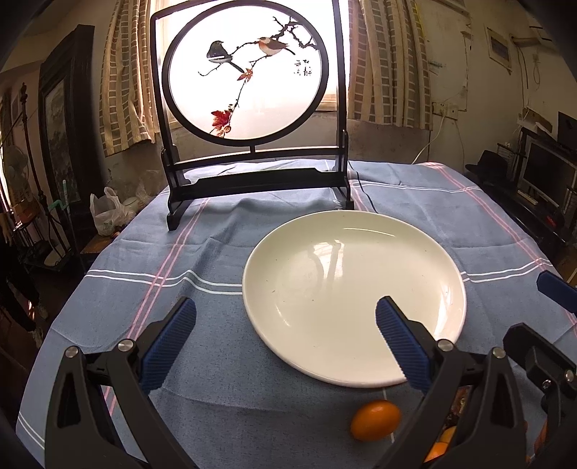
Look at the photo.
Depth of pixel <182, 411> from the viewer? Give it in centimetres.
13.2 centimetres.
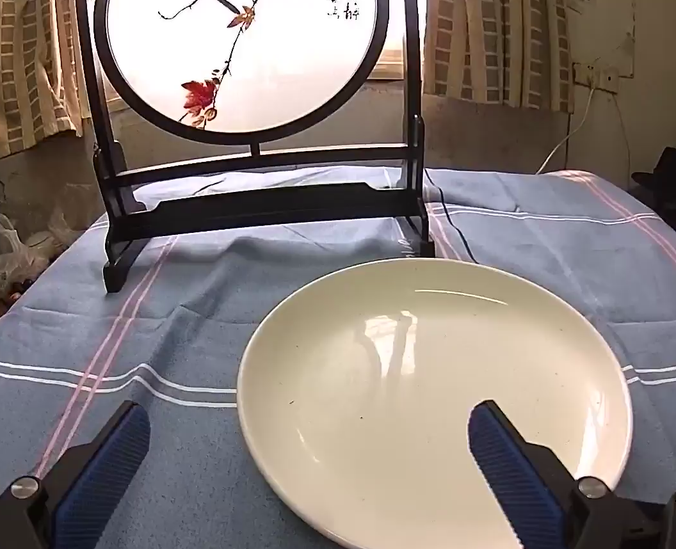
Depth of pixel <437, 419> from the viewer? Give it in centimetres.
22.8 centimetres.
